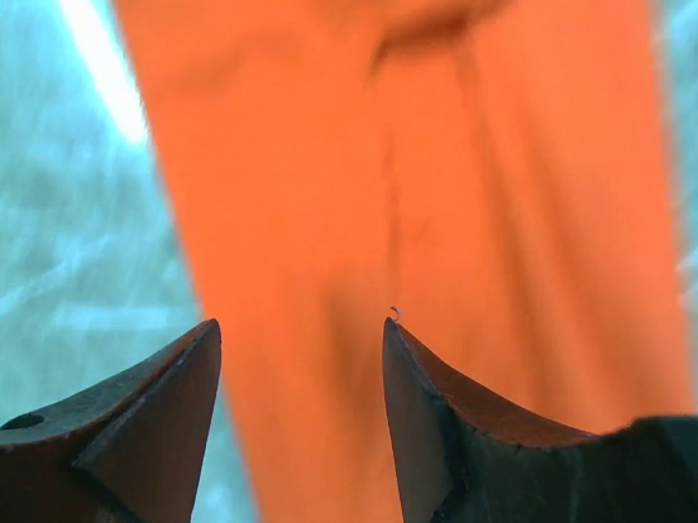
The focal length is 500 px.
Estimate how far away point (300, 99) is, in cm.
22.9
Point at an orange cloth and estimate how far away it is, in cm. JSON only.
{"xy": [435, 144], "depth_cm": 23.3}
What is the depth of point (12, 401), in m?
0.27
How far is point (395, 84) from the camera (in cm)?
22.5
